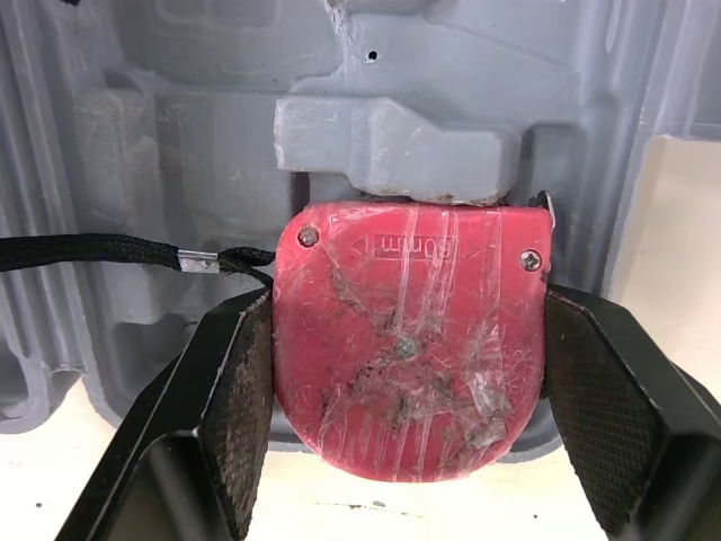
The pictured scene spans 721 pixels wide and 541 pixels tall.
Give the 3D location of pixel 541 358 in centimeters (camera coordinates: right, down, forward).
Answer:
(3.7, 1.8, 9.1)

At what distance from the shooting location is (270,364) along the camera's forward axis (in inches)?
3.63

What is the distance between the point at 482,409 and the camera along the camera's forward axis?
88 mm

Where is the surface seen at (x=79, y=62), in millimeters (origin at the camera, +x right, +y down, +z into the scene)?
(-54, -40, 85)

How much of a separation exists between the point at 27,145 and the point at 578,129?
0.115 metres

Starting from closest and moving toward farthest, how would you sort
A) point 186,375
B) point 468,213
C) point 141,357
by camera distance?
point 186,375, point 468,213, point 141,357

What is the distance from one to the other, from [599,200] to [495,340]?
1.50 inches

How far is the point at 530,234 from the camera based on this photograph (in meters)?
0.088

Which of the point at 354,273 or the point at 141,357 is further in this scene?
the point at 141,357

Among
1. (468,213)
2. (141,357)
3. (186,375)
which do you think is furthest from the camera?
(141,357)

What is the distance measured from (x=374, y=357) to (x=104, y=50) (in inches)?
3.16

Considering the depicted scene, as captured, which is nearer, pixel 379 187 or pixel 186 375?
pixel 186 375

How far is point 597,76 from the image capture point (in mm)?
88

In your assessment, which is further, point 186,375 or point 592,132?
point 592,132

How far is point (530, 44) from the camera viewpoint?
87 mm

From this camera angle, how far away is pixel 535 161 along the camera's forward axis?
0.095 m

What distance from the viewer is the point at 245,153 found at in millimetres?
97

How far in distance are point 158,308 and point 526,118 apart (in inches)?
3.64

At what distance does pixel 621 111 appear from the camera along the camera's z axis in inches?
3.48

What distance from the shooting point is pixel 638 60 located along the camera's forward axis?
0.084 m

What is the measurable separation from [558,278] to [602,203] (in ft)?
0.062

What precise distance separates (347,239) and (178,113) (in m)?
0.045

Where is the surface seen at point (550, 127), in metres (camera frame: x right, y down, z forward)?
(0.040, -0.030, 0.092)
